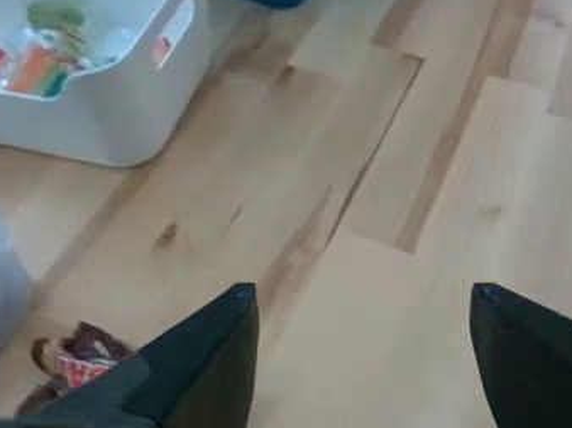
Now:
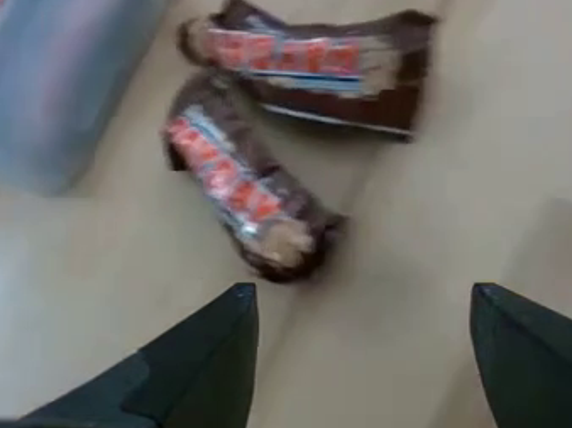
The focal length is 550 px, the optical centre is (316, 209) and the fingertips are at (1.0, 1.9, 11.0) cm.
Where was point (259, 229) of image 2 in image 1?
out of view
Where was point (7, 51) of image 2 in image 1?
out of view
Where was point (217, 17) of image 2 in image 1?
[67, 344]
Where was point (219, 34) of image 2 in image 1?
[66, 362]
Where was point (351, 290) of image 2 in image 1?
out of view
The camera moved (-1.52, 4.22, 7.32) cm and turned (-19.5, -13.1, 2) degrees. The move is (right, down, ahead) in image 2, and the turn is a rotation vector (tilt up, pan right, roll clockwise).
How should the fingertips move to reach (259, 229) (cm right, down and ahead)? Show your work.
Match in image 1: out of view, so can't triangulate
Depth by eye ~ 16.6 cm
Right of the camera = (x - centre x) * depth / focal length = (259 - 316) * 16.6 / 550 = -1.7 cm
Down from the camera = (y - centre y) * depth / focal length = (229 - 209) * 16.6 / 550 = 0.6 cm
From the fingertips = (right, down, depth) - fingertips = (-1.7, 0.6, 16.6) - (1.0, 1.9, 11.0) = (-2.7, -1.3, 5.6) cm
Between the fingers? no
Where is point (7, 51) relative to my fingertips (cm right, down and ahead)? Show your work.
Match in image 1: out of view, so can't triangulate
Depth by eye ~ 17.0 cm
Right of the camera = (x - centre x) * depth / focal length = (7 - 316) * 17.0 / 550 = -9.6 cm
Down from the camera = (y - centre y) * depth / focal length = (51 - 209) * 17.0 / 550 = -4.9 cm
From the fingertips = (right, down, depth) - fingertips = (-9.6, -4.9, 17.0) - (1.0, 1.9, 11.0) = (-10.6, -6.8, 6.0) cm
Between the fingers? no
